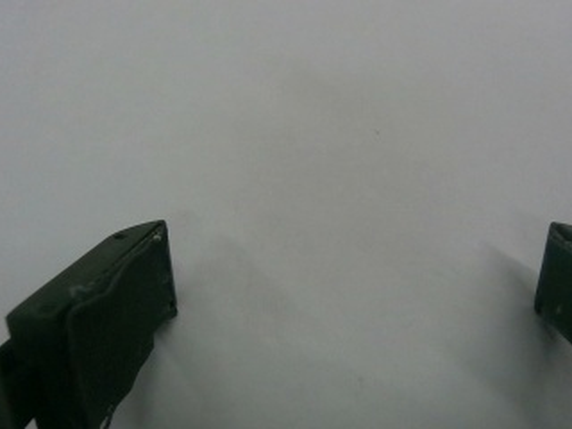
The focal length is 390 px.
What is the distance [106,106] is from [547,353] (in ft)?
0.488

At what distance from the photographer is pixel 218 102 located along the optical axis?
0.433 ft

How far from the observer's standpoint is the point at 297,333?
0.096 m

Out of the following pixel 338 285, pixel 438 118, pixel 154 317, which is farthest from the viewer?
pixel 438 118

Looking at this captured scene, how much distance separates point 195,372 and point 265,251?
3.4cm

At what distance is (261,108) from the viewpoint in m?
0.130

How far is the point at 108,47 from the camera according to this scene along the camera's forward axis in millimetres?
147

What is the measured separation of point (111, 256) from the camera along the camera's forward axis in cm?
7.2

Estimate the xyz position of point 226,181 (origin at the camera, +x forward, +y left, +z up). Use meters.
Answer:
(0.118, 0.017, 0.010)

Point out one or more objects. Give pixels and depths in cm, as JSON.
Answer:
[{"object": "bare table", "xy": [345, 134], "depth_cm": 12.3}]

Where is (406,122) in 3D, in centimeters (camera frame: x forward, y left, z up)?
(12.4, -4.0, 3.0)

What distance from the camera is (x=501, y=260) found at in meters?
0.101

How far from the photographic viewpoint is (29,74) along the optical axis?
143 mm

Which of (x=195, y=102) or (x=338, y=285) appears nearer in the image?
(x=338, y=285)

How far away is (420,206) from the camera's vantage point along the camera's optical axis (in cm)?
11.0

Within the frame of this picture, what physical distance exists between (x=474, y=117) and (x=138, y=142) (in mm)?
109

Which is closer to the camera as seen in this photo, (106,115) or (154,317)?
(154,317)
